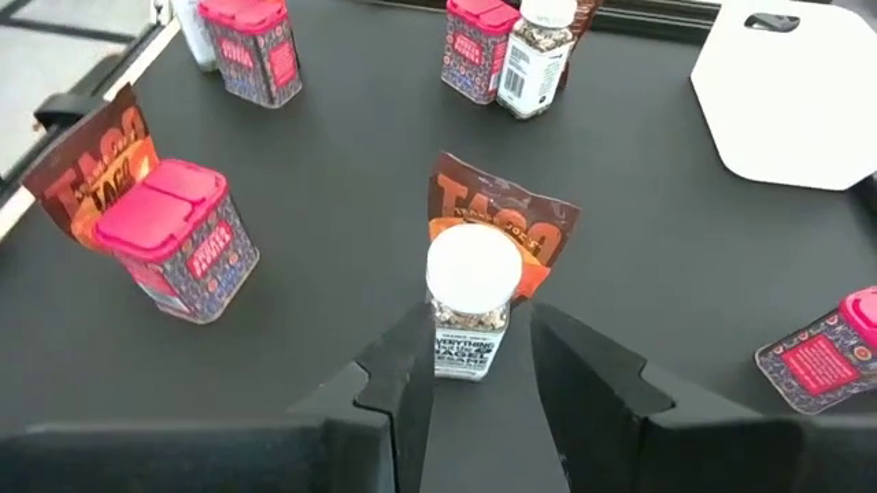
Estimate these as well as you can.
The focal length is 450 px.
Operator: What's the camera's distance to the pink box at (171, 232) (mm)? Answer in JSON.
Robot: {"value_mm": 235}
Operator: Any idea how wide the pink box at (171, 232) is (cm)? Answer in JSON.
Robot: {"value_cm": 9.0}
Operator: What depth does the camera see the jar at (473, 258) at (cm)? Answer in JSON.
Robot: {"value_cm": 21.0}
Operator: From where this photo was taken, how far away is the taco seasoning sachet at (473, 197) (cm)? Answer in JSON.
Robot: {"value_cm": 23.0}
